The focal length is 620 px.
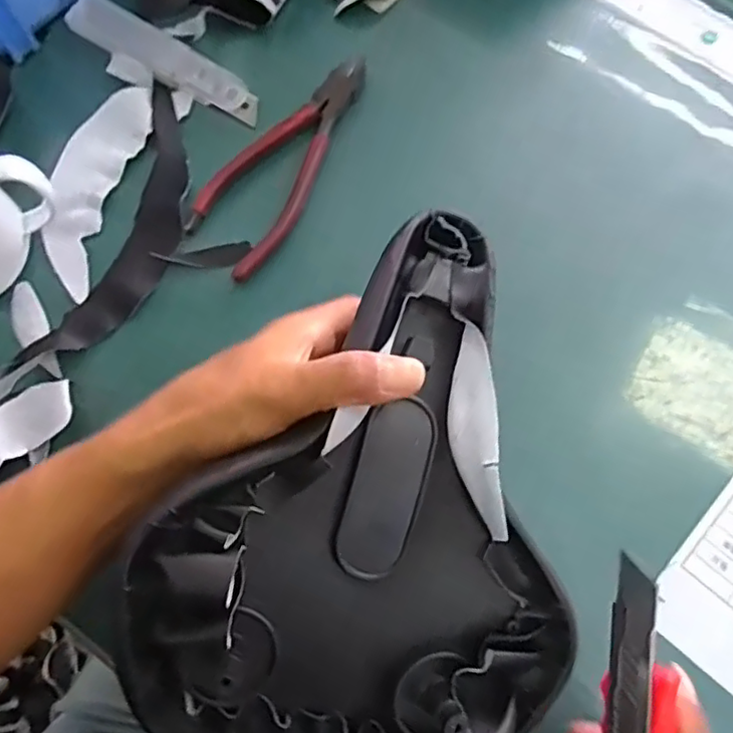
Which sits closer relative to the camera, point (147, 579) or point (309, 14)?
point (147, 579)

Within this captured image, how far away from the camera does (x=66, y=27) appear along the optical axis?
41.5 centimetres

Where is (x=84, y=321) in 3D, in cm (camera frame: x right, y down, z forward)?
(-16.1, -2.4, 35.4)

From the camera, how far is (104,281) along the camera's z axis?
363mm

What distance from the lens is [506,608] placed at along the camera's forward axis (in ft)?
0.86

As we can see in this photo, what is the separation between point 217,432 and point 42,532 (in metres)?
0.08

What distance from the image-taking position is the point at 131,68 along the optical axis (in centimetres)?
39.7

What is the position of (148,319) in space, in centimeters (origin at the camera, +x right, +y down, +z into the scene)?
(-12.8, -2.6, 36.3)

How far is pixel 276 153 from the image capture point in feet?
1.27

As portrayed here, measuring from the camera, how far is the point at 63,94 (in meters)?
0.40

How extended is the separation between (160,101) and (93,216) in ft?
0.27

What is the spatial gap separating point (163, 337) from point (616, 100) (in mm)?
333

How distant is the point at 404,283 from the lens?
26.6 cm

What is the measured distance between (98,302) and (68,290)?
18 mm

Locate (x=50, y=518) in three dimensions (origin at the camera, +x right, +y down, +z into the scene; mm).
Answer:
(-125, 61, 241)

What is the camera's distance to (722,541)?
331 millimetres

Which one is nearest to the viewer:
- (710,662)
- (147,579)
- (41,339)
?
(147,579)

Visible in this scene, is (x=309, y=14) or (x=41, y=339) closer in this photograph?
(x=41, y=339)

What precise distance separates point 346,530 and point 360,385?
62mm

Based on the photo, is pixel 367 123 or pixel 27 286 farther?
pixel 367 123

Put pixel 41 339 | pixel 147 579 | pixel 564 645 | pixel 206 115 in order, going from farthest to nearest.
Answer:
pixel 206 115 > pixel 41 339 > pixel 564 645 > pixel 147 579

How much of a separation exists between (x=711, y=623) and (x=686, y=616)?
0.047 feet

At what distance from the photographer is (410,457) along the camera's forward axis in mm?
259
